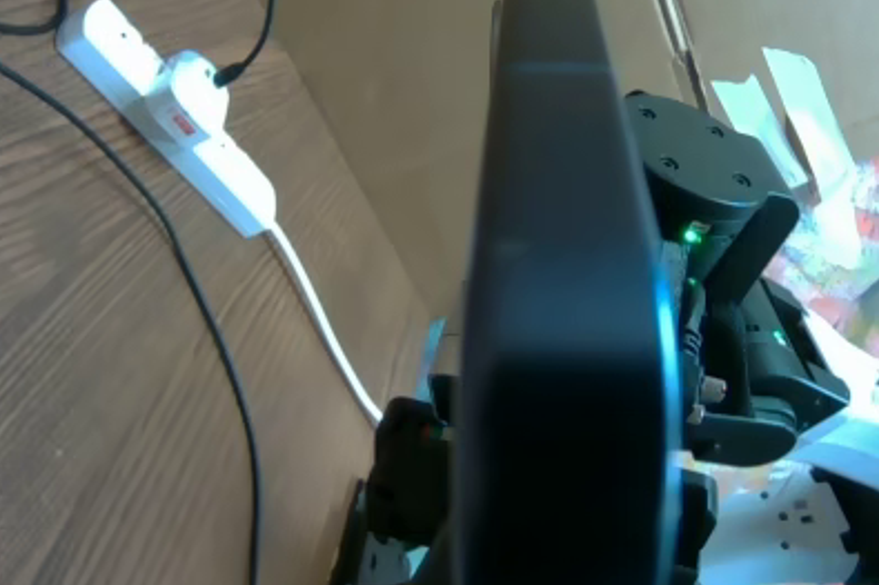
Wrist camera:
Question: The phone at [557, 290], left or right of the fingertips, and how much in centimetres? Just the number. Positive means right.
Answer: +0.5

Question: how much up/down does the arm need to go, in the tool frame, to face the phone at [557, 290] straight on
In centimetres, please. Just the number. Use signs: + is down.
Answer: -4.9

